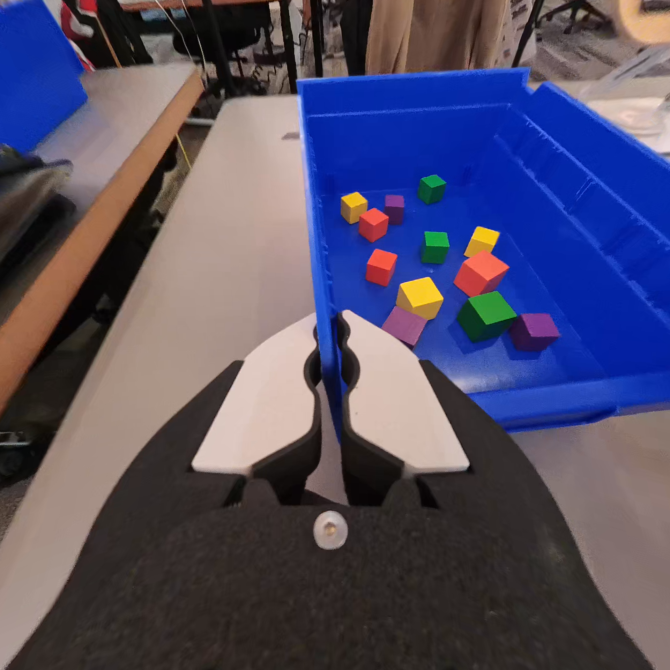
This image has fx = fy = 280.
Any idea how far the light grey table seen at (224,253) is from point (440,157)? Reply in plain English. ~9.9in
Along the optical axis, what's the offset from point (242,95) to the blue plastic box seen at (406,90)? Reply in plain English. Roughly -79.6in.
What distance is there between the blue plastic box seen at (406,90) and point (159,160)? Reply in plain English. It comes to 13.8in.
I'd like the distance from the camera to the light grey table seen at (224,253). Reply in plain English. Maybe 11.6in.
